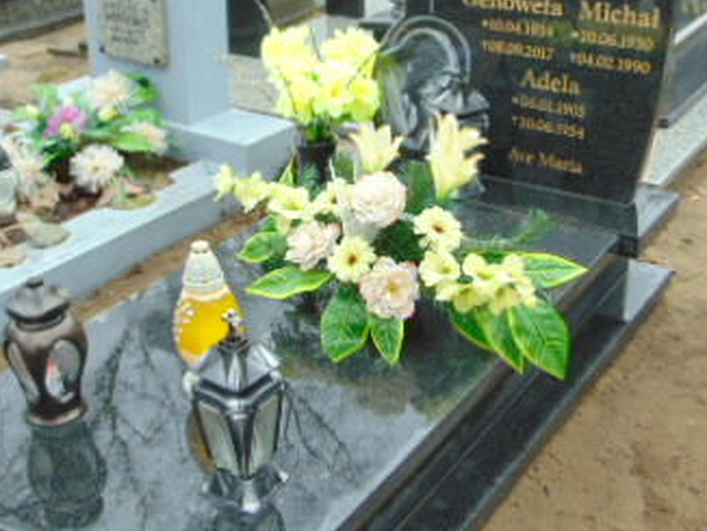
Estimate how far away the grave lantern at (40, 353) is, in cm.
156.5
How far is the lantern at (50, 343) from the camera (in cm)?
156.5
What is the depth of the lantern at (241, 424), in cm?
138.5
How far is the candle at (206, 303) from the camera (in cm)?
182.8
